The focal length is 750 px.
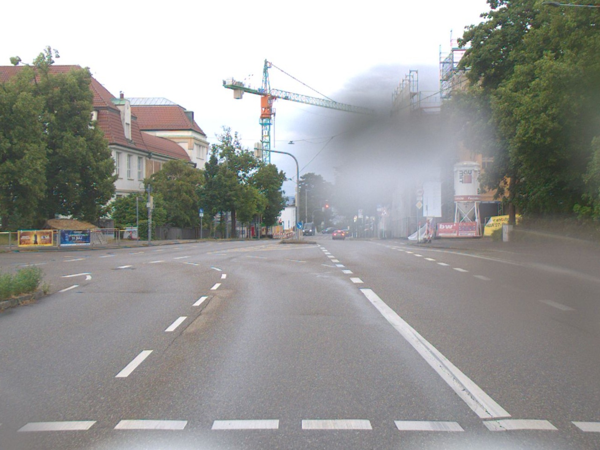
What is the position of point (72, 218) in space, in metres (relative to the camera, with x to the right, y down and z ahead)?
(-18.02, -0.47, 59.74)

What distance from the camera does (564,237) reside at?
36975mm

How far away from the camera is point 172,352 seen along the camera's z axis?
341 inches

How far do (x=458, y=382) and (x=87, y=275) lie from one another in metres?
15.2

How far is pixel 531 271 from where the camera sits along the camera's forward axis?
71.5ft

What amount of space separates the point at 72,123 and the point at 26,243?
15.4m

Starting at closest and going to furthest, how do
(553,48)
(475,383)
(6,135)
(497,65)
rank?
(475,383) < (553,48) < (497,65) < (6,135)

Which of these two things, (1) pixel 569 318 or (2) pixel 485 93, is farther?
(2) pixel 485 93

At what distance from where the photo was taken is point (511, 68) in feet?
129

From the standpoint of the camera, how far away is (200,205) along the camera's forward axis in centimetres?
7386

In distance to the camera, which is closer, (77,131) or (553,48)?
(553,48)

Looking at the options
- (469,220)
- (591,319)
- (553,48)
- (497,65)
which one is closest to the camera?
(591,319)

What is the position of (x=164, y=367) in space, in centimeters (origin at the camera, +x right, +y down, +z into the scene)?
(-138, 139, 775)

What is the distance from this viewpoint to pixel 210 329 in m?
10.4

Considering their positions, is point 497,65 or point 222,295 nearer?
point 222,295

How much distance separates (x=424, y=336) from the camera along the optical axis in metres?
9.76

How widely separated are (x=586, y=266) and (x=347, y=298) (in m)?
12.1

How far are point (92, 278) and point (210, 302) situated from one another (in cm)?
724

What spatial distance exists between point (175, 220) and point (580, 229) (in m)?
48.9

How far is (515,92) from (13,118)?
30.1m

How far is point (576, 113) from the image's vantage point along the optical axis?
33.1m

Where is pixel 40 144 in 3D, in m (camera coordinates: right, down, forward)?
(-17.02, -5.08, 49.36)

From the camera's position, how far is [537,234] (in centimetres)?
4161
